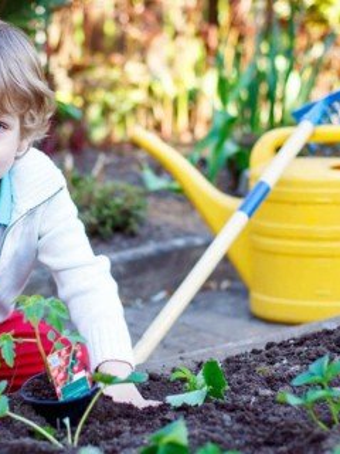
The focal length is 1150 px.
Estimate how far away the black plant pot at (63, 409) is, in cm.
203.7
